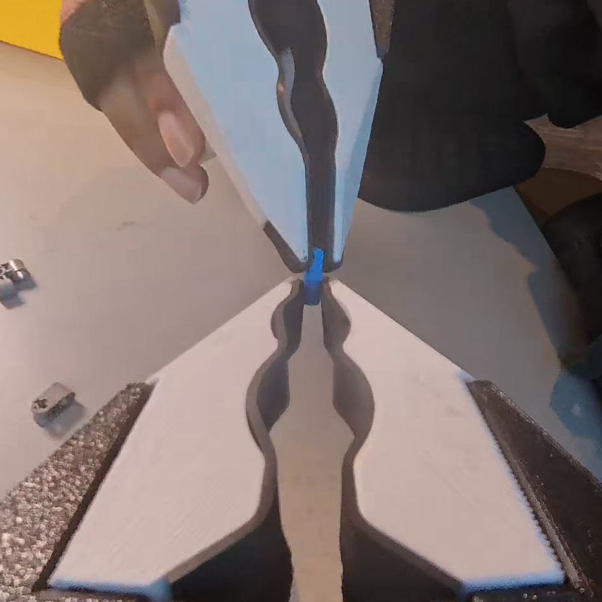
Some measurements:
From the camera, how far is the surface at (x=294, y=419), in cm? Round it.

roughly 21 centimetres

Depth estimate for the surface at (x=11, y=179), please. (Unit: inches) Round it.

roughly 11 inches

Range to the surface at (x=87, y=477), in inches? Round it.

roughly 3 inches

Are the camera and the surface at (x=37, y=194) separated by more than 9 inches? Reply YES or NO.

YES

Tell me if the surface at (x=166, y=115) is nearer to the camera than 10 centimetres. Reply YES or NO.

NO

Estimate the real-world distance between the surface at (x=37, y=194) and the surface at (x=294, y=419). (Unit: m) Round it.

roughly 0.18 metres

